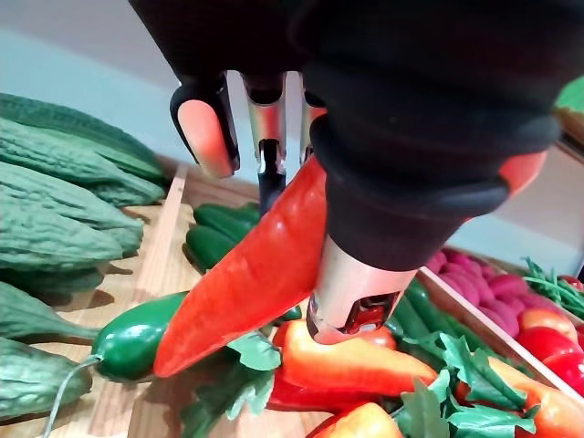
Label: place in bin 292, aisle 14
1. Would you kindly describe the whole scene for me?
A dark mechanical hand with silver parts reaches down over wooden bins of produce and grips a long, shiny red item. Bumpy green vegetables lie on the left, with red, orange and green ones and some leaves in the middle. On the right are pinkish-purple and red produce, and a pale wall is behind it all.
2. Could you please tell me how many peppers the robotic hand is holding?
The hand is holding one pepper.
3. Looking at this photo, what's the depth of the point near 245,275? Use centimetres.
11.3cm.
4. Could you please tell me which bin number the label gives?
Bin 292.
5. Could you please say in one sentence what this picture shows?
A black and silver robotic hand is holding a red pepper above a display of colorful vegetables.
6. Which of point 166,21 and point 496,117 is at the greater distance from the camera?
Point 166,21.
